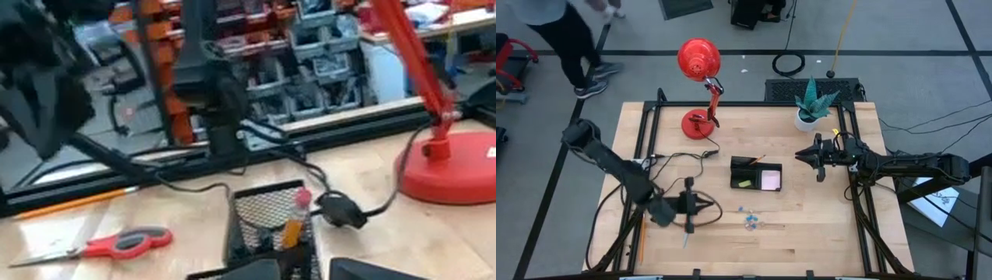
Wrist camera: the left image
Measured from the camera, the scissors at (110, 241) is 21.3 inches away.
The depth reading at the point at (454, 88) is 20.3 inches.
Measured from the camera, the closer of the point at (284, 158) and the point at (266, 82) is the point at (284, 158).
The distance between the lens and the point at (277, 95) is 90.5 inches.
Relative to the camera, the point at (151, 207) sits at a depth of 25.4 inches.
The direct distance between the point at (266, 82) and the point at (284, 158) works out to 63.3 inches.
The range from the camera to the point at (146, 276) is 18.5 inches.
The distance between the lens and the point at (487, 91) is 27.9 inches.
